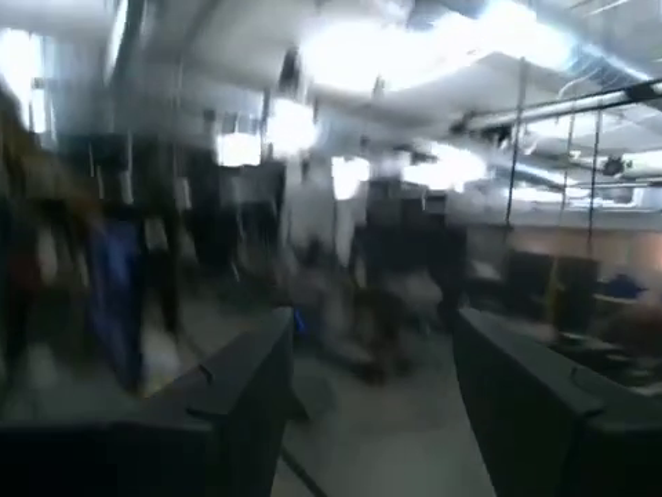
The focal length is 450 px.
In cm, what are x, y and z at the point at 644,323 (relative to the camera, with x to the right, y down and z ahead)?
(221.3, 53.0, 310.6)

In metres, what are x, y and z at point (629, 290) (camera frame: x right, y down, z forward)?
(2.184, 0.308, 3.226)

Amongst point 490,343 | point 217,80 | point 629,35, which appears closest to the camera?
point 490,343

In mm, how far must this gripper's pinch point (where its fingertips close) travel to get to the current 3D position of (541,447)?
47

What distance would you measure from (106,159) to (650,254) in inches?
176.24

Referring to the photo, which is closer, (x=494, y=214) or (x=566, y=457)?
(x=566, y=457)

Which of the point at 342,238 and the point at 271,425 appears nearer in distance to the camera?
the point at 271,425

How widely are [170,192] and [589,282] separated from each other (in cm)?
353.7

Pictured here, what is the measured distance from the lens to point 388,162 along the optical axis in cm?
445.1

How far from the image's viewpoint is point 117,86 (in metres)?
4.02

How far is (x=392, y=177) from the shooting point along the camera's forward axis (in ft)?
14.53

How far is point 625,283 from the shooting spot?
3255 mm

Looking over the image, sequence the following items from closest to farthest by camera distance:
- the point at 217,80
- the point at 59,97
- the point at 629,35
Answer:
the point at 629,35, the point at 59,97, the point at 217,80

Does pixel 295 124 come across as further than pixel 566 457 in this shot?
Yes

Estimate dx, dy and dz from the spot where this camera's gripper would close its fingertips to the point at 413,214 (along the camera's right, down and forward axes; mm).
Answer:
(786, -347, 4248)

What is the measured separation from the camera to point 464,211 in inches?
168.90

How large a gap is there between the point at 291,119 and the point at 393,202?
4.301ft

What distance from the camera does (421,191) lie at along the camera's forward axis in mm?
4385

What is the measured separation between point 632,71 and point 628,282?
5.096ft

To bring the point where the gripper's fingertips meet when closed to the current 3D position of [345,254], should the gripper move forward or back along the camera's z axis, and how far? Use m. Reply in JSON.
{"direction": "forward", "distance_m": 4.268}

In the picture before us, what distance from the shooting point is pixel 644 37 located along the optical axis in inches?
118.30

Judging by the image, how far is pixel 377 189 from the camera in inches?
174.31

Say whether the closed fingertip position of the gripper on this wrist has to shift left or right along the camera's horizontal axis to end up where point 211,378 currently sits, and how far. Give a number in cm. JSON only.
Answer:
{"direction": "left", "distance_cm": 3.0}

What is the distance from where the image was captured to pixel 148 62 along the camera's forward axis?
415.4 cm

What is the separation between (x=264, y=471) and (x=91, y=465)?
4.6 centimetres

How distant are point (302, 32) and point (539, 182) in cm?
253.0

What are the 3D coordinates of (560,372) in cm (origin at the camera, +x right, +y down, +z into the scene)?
(3.7, 2.0, 7.1)
